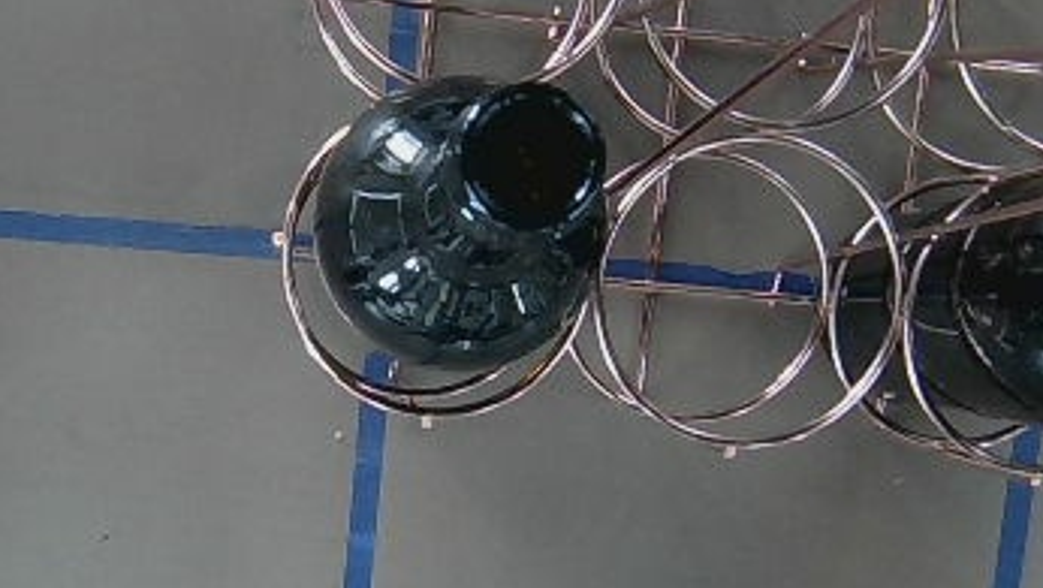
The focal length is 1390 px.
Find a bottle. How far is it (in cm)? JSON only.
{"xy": [462, 203], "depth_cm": 24.4}
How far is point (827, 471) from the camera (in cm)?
50.8
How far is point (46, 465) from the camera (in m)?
0.501
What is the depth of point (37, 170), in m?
0.489
